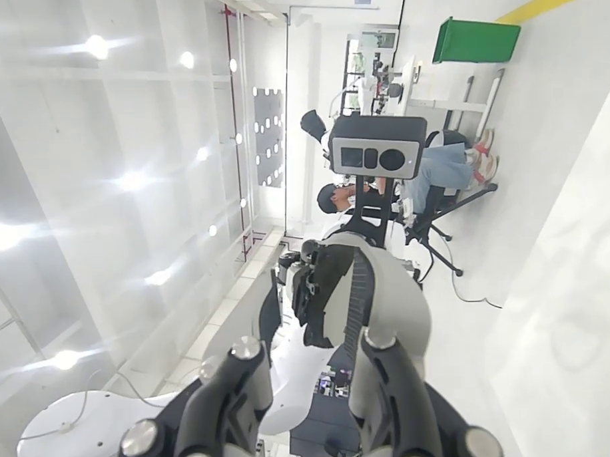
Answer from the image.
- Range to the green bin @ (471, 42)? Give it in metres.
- 1.907 metres
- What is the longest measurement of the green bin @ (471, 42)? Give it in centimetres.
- 48.3 centimetres
